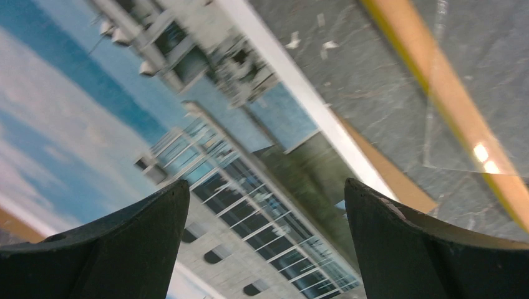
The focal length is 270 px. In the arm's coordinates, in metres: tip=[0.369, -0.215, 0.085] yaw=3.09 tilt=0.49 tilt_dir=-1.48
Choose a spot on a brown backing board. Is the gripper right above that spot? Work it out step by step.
Brown backing board: at (387, 175)
Spot straight below the gripper: (272, 139)
Error right in the image ≈ 0.095 m
Error up in the image ≈ -0.030 m
Image right, in the arm's axes = (cos(yaw), sin(yaw)) = (cos(3.09), sin(3.09)) = (-0.999, 0.052)
Image up, in the arm's axes = (-sin(yaw), cos(yaw)) = (-0.052, -0.999)
Move = error right × image right + error up × image up = 0.095 × (-0.999, 0.052) + (-0.030) × (-0.052, -0.999) = (-0.093, 0.035) m
New position = tip + move = (0.369, -0.215) + (-0.093, 0.035) = (0.276, -0.180) m
Distance to move = √((-0.093)² + 0.035²) = 0.099 m
Lined up (within 0.02 m)? 0.099 ≥ 0.02, so no
